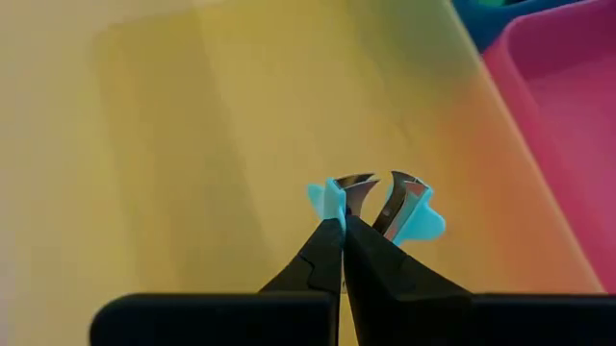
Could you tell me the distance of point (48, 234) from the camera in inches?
6.41

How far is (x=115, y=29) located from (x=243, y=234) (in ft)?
0.508

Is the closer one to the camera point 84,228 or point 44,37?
point 84,228

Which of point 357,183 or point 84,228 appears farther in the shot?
point 84,228

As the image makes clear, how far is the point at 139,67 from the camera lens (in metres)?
0.193

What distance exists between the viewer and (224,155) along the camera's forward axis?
183 mm

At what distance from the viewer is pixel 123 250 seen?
163 mm

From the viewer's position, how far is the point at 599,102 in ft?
0.716

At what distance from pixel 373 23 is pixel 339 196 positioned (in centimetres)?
16.0

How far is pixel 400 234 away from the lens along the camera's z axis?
0.412 ft

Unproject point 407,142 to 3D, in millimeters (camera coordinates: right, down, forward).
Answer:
(61, -20, 195)

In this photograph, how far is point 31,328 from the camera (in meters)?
0.151

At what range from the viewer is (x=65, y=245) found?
162mm

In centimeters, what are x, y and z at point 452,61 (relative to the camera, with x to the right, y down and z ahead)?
(9.9, -7.8, 21.5)

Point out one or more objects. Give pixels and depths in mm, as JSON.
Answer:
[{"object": "light-blue stapler remover", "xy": [420, 223], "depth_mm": 125}]

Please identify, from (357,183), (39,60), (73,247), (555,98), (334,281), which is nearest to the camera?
(334,281)

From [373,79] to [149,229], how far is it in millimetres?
163

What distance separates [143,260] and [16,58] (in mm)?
150
